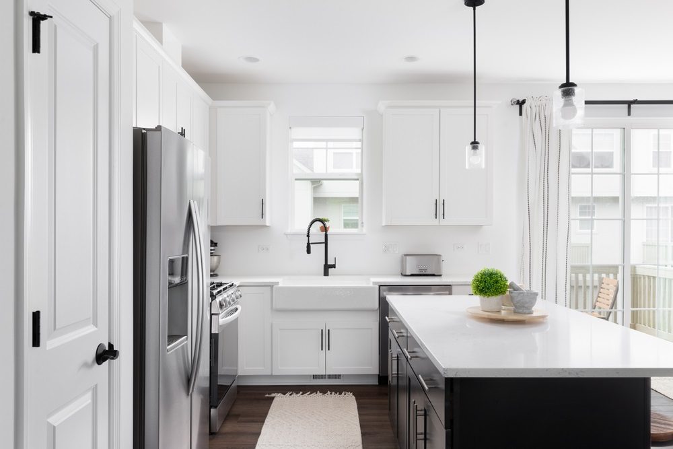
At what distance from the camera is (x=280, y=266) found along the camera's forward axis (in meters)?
4.52

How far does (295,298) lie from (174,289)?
1849 mm

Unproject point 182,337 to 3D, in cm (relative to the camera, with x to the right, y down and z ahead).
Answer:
(-72, 52, 212)

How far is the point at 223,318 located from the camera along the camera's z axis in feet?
10.3

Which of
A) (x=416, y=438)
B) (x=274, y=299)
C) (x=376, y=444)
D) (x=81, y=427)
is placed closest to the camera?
(x=81, y=427)

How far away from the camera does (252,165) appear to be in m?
4.19

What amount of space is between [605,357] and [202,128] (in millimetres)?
3461

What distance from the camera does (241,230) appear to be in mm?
4516

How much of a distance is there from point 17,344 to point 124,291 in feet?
1.92

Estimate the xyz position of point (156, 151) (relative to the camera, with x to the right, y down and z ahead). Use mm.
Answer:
(-753, -304, 1912)

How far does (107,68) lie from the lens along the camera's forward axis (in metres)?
1.71

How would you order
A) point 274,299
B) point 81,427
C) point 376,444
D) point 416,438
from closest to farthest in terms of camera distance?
point 81,427 → point 416,438 → point 376,444 → point 274,299

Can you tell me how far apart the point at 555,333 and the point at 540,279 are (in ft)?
8.60

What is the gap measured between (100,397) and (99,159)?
33.6 inches

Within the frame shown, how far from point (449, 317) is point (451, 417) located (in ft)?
2.62

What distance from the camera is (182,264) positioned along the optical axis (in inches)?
84.4

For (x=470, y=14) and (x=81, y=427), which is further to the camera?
(x=470, y=14)

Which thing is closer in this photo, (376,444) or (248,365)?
(376,444)

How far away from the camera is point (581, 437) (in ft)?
4.96

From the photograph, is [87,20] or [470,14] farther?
[470,14]

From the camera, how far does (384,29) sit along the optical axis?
331 centimetres

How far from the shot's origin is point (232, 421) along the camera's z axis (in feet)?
10.7

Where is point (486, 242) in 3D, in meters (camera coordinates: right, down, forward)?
(1.50, 0.18, 4.57)
